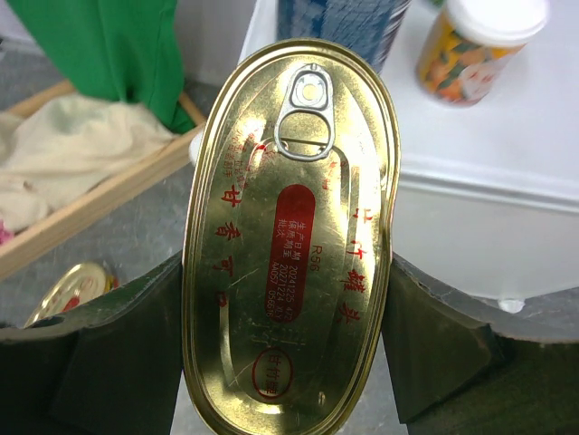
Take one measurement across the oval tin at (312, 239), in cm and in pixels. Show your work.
Actual span ≈ 7.1 cm
Edges: (186, 230), (390, 246)
Span in pixels = √((390 − 186)² + (246 − 230)²) = 205 px
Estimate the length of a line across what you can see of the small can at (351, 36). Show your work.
Actual span ≈ 7.5 cm
Edges: (278, 36), (394, 36)
Span in pixels = 394 − 278 = 116 px
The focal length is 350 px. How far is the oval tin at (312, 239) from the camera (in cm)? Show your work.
Distance from the camera = focal length × actual span / span in pixels = 350 × 7.1 / 205 = 12.1 cm
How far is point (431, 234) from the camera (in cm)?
34.0
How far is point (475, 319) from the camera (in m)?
0.077
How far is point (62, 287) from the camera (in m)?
0.484
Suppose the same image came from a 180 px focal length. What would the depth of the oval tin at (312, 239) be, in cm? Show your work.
Distance from the camera = focal length × actual span / span in pixels = 180 × 7.1 / 205 = 6.2 cm
